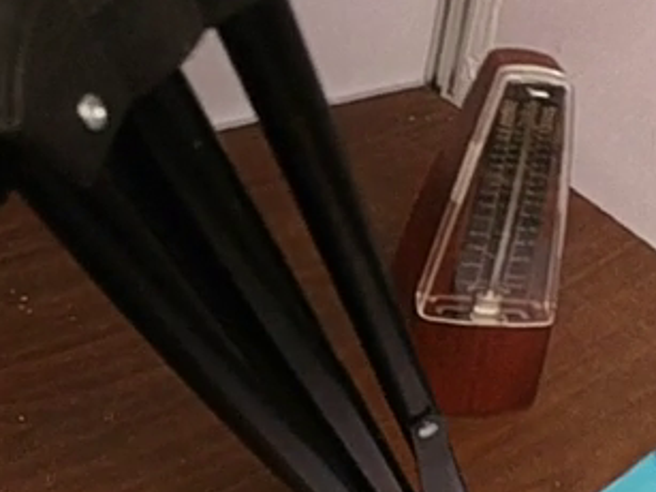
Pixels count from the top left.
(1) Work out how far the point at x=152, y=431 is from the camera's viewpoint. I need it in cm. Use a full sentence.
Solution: The camera sees the point at x=152, y=431 at a depth of 38.5 centimeters.
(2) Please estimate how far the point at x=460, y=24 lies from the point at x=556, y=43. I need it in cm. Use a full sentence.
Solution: The distance from the point at x=460, y=24 to the point at x=556, y=43 is 12.3 centimeters.
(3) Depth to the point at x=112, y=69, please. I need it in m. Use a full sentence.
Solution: The point at x=112, y=69 lies at roughly 0.090 meters from the camera.
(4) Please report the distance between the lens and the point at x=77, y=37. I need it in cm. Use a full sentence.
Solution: Seen from the camera, the point at x=77, y=37 lies at a depth of 8.4 centimeters.
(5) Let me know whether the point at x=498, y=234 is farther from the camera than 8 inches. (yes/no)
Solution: Yes.
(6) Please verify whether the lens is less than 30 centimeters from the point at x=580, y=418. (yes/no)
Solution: No.
